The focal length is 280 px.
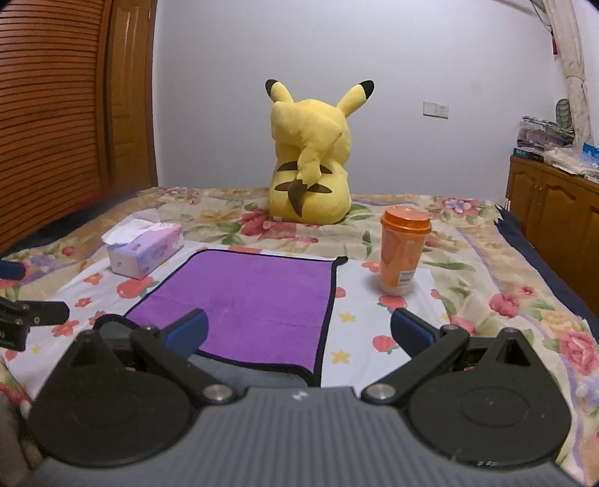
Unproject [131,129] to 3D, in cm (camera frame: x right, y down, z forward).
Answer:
(-117.0, -80.3, 152.5)

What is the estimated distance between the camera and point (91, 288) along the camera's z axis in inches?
16.05

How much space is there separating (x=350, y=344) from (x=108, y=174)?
3.493 feet

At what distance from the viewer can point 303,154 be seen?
0.681 m

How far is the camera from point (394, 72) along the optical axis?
137.6 cm

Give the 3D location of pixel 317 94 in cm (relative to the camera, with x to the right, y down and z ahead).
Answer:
(9.8, -92.6, 151.8)

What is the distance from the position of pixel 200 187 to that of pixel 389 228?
1.779m

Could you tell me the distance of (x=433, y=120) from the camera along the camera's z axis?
57.07 inches

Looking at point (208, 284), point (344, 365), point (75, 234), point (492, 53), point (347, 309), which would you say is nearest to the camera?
point (344, 365)

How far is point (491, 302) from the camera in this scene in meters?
0.429

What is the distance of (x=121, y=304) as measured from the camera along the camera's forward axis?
0.379 metres

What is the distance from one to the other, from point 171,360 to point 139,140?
2069 mm

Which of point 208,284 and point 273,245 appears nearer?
point 208,284

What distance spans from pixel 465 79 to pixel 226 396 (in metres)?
1.941

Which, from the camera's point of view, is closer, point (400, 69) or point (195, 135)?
point (400, 69)

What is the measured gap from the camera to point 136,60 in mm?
1359

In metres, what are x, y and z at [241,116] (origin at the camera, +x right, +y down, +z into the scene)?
(-0.388, -0.841, 1.645)

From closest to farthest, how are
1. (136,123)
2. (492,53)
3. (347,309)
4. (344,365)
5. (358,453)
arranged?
(358,453)
(344,365)
(347,309)
(492,53)
(136,123)

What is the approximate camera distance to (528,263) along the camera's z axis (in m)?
0.550

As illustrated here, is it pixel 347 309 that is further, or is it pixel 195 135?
pixel 195 135

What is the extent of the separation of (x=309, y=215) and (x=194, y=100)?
1.495 metres

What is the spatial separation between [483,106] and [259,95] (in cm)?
145.4

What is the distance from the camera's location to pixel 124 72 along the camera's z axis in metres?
1.306
